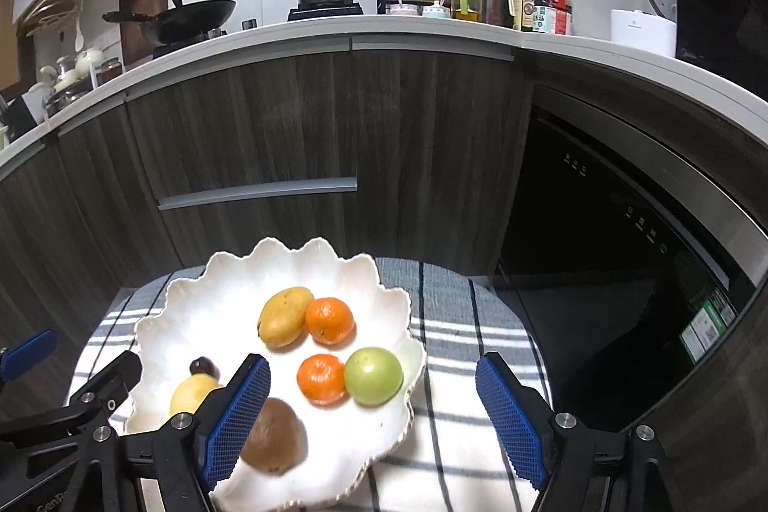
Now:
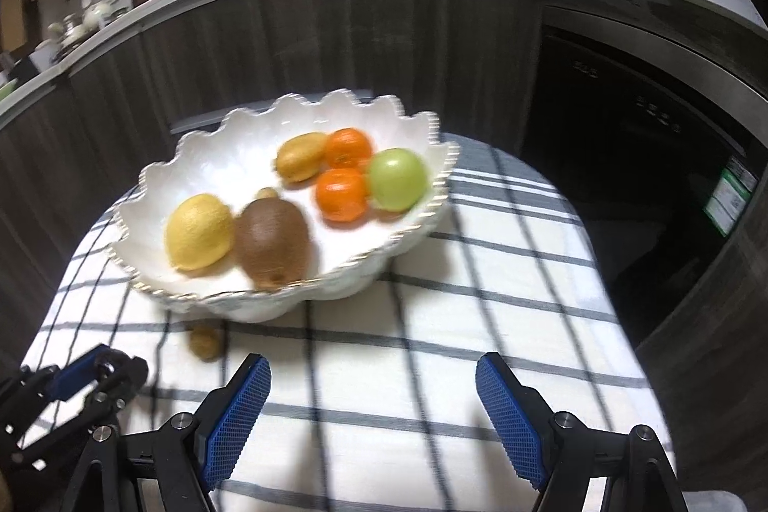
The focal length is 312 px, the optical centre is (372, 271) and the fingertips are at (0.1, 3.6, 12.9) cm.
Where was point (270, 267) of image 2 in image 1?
[268, 461]
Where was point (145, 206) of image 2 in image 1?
[145, 366]
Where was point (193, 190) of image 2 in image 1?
[185, 341]
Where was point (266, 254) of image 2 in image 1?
[263, 455]
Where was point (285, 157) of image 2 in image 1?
[270, 327]
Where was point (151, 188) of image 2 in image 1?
[146, 343]
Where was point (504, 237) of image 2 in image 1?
[473, 408]
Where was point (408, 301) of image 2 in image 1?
[381, 480]
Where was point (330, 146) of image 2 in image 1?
[311, 319]
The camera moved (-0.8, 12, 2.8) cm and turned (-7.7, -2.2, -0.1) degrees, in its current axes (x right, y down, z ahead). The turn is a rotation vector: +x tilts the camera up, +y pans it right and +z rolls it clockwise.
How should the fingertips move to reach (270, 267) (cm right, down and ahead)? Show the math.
Match in image 1: (268, 461)
Lens distortion: too large to triangulate
Estimated depth ≈ 18.3 cm
Right of the camera ≈ -6.2 cm
Down from the camera ≈ -0.2 cm
Offset = (right, down, depth) - fingertips = (-6.2, -0.2, 18.3) - (0.1, 3.6, 12.9) = (-6.3, -3.8, 5.4) cm
Between the fingers? no
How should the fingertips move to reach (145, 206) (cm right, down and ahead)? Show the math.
Match in image 1: (145, 366)
Lens distortion: too large to triangulate
Estimated depth ≈ 22.5 cm
Right of the camera ≈ -20.8 cm
Down from the camera ≈ -6.0 cm
Offset = (right, down, depth) - fingertips = (-20.8, -6.0, 22.5) - (0.1, 3.6, 12.9) = (-20.9, -9.6, 9.6) cm
Between the fingers? no
